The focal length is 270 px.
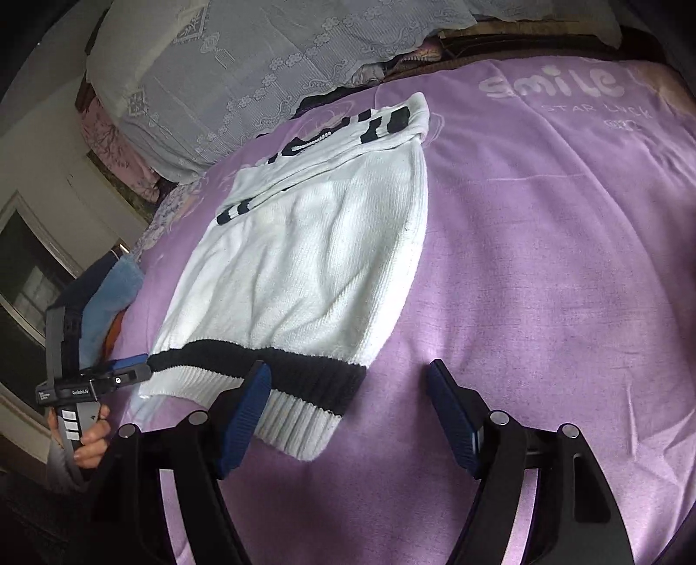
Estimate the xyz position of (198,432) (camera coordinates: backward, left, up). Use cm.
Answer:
(-6.3, 4.6, -4.1)

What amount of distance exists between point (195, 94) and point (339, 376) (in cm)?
105.8

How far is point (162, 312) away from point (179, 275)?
0.066 metres

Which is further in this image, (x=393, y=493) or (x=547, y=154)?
(x=547, y=154)

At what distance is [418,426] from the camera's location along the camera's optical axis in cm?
10.1

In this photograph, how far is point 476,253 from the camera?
134 mm

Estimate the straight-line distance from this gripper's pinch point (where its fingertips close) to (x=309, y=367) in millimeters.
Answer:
24

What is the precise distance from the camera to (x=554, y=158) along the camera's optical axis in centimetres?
14.4

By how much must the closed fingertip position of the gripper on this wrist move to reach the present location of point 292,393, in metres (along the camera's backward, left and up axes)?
(-0.001, 0.031, -0.014)

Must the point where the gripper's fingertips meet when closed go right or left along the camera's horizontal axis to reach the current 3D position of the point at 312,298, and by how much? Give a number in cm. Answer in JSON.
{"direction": "left", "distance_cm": 2.5}

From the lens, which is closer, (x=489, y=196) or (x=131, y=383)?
(x=489, y=196)

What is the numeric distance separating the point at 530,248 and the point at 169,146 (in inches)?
50.65

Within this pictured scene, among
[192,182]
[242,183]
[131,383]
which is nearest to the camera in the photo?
[131,383]

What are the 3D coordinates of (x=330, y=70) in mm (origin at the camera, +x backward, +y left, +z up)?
(-548, 54, 628)

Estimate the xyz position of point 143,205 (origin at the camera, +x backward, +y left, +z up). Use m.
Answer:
(-1.373, 1.441, 0.633)

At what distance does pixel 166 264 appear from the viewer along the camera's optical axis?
405mm

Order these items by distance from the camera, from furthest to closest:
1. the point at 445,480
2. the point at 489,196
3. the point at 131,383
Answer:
the point at 131,383 > the point at 489,196 > the point at 445,480

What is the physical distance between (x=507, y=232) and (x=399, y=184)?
10.2 cm

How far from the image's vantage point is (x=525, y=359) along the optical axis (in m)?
0.093

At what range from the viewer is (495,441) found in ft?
0.200

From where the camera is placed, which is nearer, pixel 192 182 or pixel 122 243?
pixel 192 182

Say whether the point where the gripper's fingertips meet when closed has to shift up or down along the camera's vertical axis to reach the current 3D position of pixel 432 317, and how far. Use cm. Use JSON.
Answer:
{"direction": "up", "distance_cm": 2.6}

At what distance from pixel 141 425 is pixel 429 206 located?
0.331m

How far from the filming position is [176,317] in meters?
0.250

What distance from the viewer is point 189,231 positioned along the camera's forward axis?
44.5cm

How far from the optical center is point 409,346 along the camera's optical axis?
0.415 feet
